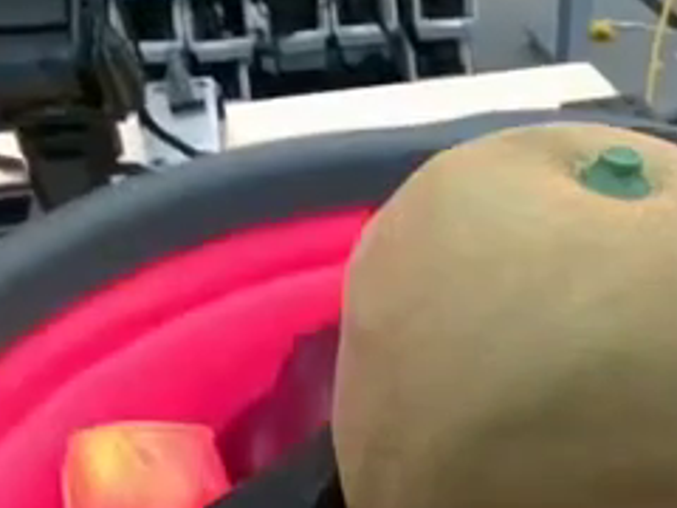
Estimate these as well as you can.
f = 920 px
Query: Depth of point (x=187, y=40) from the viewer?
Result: 225.4 centimeters
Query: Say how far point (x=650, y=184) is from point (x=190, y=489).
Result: 11.1 centimeters
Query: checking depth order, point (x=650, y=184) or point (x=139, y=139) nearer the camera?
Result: point (x=650, y=184)
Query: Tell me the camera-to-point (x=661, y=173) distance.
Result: 8.2 centimeters
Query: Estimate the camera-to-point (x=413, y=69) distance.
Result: 232.0 centimeters
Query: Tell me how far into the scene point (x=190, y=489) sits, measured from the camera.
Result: 16.4 centimeters
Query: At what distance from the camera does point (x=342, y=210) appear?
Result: 20.9 centimeters
